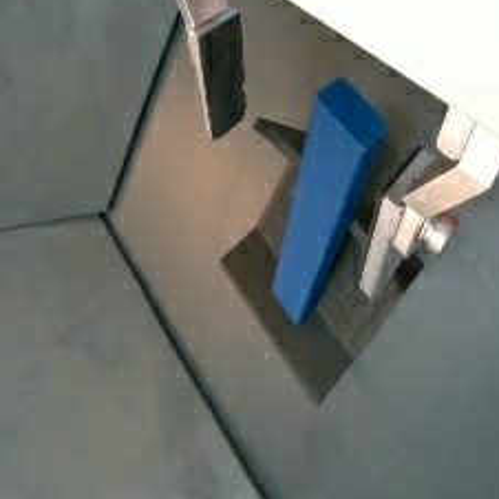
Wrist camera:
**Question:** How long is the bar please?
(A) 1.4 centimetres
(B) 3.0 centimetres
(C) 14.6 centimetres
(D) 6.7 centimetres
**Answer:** C

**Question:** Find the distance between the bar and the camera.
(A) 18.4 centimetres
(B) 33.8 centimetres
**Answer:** A

